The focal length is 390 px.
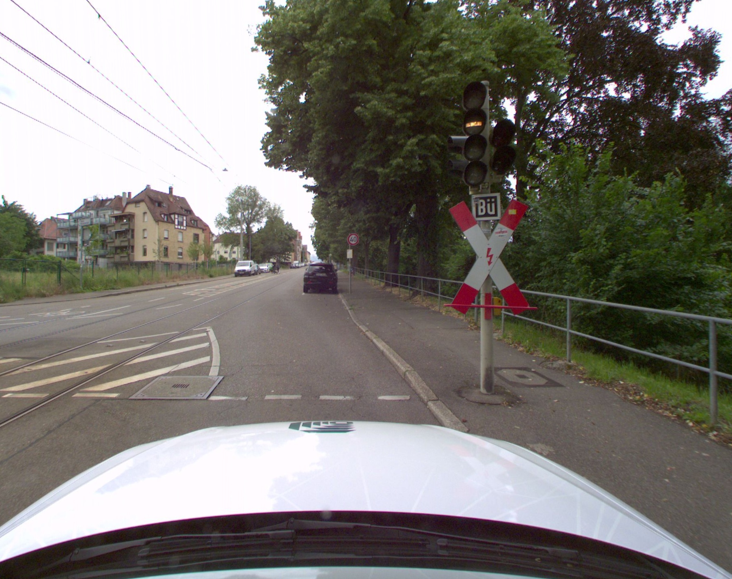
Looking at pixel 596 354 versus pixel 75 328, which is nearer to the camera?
pixel 596 354

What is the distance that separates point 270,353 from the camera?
21.7 ft

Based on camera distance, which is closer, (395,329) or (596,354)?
(596,354)

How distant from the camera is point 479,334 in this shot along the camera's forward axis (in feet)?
25.7

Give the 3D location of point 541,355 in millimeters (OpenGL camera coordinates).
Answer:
(2520, -945, -6236)

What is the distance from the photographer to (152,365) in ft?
18.5

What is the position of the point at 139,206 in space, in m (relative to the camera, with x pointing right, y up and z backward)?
(-41.41, 14.78, -66.16)

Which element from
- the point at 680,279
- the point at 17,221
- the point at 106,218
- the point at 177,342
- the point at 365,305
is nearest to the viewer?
the point at 177,342

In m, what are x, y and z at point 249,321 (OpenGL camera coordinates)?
(-3.13, -0.84, -10.15)

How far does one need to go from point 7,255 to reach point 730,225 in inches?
2888

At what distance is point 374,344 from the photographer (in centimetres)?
744

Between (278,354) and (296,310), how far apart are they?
6189 millimetres

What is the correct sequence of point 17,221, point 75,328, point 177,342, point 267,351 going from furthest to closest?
point 17,221 → point 75,328 → point 177,342 → point 267,351

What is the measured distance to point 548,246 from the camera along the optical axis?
8565 mm

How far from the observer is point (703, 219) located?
25.8 feet

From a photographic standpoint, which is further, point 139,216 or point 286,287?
point 139,216

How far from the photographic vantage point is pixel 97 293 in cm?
1829

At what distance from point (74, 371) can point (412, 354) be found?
497 centimetres

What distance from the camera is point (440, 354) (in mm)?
6286

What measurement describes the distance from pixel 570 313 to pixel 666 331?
1.67 metres

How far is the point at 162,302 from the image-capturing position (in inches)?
586

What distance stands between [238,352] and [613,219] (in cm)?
721

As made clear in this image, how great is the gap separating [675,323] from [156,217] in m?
73.4
